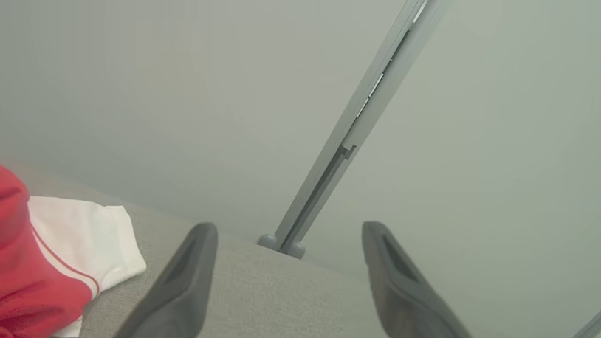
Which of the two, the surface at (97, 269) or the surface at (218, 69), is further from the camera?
the surface at (218, 69)
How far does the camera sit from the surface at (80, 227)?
11.8 in
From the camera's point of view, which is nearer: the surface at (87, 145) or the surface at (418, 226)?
the surface at (87, 145)
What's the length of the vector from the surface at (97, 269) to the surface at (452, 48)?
27.7 in
